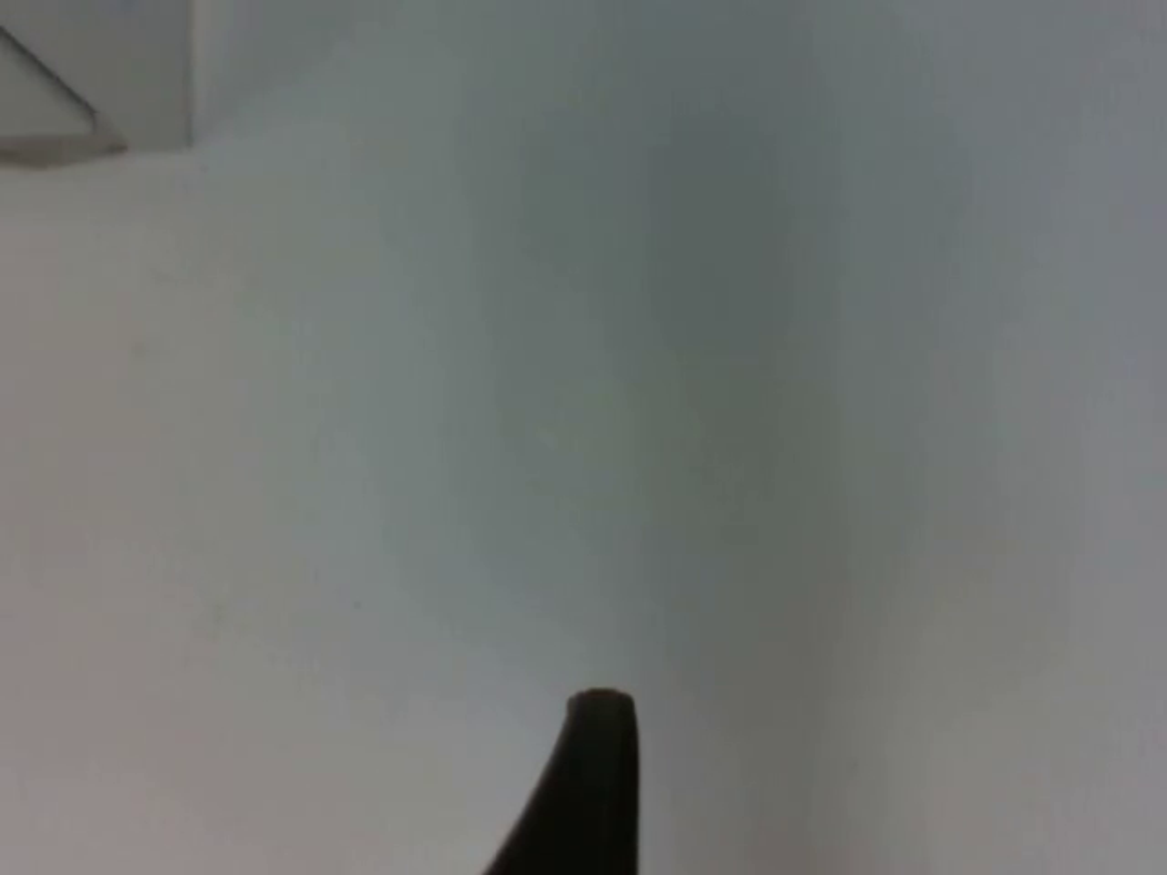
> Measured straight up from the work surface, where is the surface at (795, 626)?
about 0.0 cm
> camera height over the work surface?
about 31.8 cm
